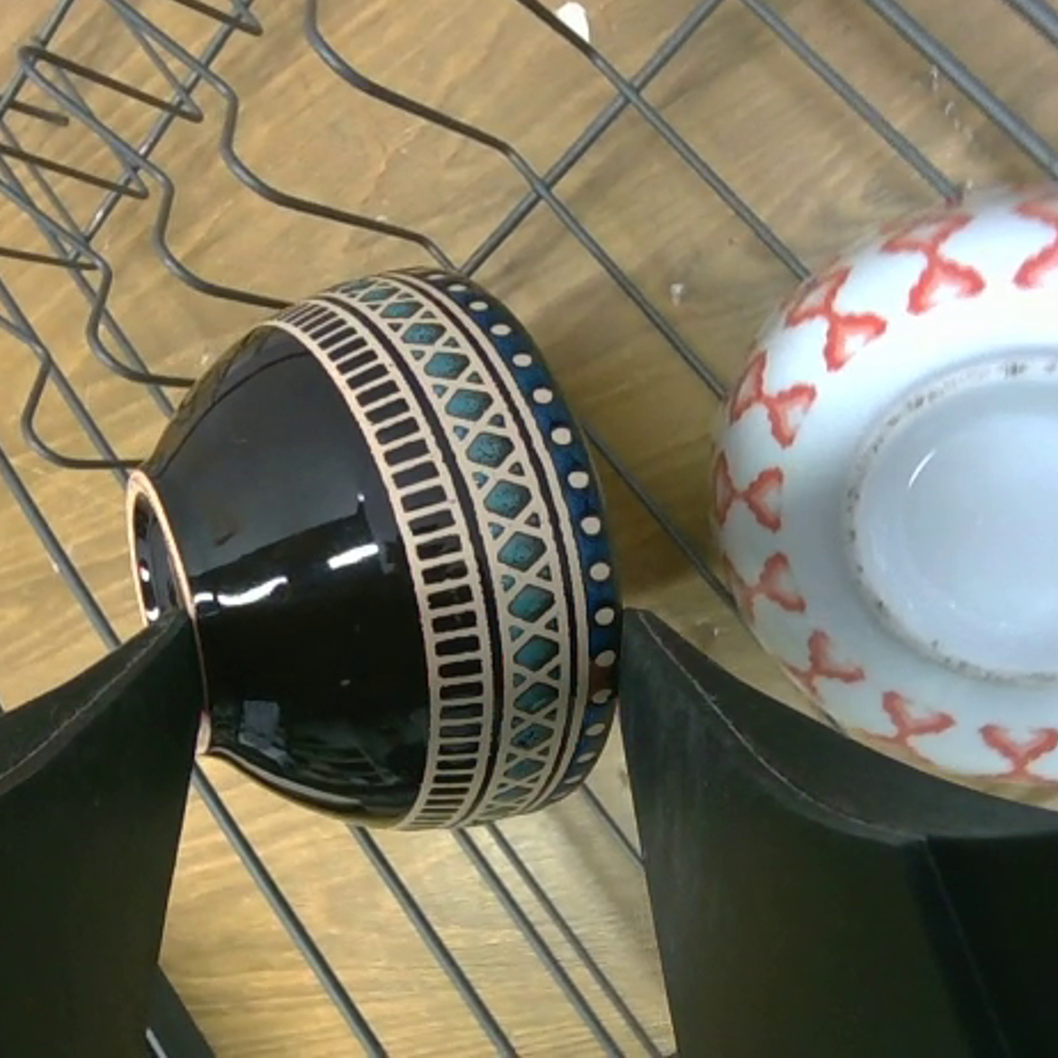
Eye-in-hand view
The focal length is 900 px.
width (the dark bowl at pixel 376,624) (centimetres) = 7
range to the dark bowl at pixel 376,624 (centimetres) = 14
distance camera to the red-patterned bowl at pixel 969,486 (centimetres) = 14
